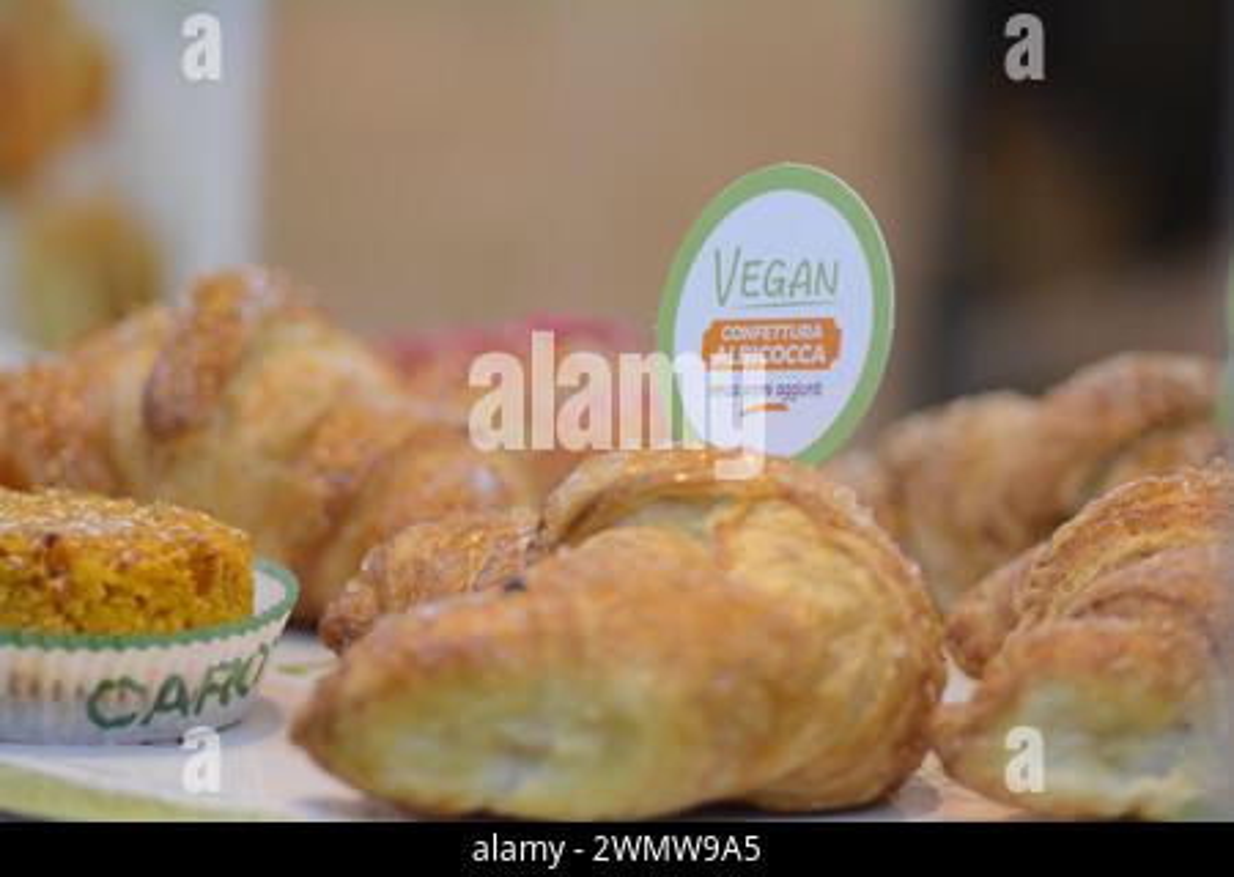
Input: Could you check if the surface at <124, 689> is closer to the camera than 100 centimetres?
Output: yes
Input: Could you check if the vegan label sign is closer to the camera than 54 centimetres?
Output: no
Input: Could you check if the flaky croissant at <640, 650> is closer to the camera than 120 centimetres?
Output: yes
